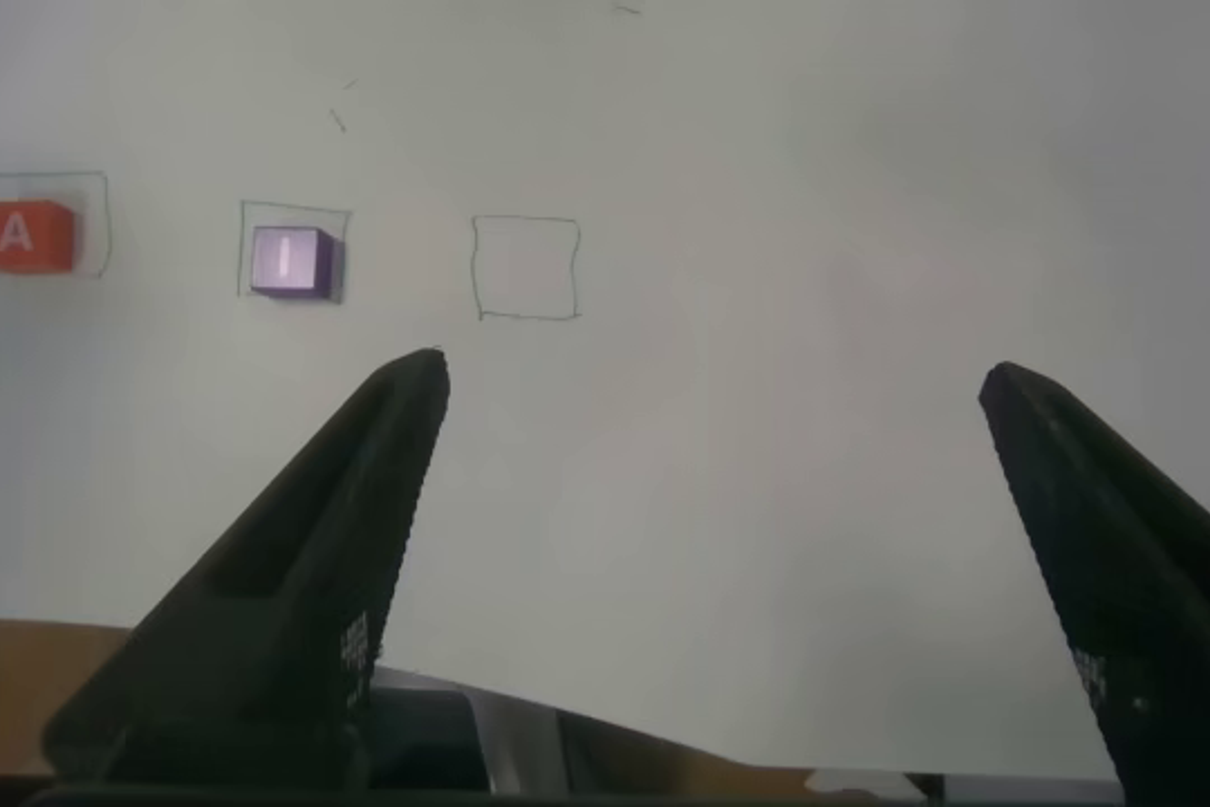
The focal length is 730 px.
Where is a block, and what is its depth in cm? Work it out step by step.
Pixel: (28, 227)
Edge pixels: (28, 200), (28, 274)
Span in the image = 274 - 200 = 74 px
Physical span ≈ 3.3 cm
Depth = focal length · physical span / span in the image = 730 · 3.3 / 74 = 32.6 cm
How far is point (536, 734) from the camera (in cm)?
80.2
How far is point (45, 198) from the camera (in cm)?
34.1
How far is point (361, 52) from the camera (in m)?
0.347
